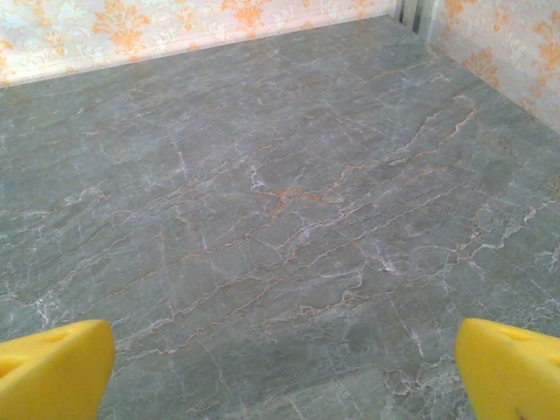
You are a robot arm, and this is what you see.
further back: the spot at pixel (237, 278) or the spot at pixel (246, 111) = spot at pixel (246, 111)
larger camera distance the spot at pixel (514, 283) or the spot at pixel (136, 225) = spot at pixel (136, 225)
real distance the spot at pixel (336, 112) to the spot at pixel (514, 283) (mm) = 181
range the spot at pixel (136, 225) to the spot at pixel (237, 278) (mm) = 82
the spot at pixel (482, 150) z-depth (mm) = 242
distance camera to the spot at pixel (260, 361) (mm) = 156
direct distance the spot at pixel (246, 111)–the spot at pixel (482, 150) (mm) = 189
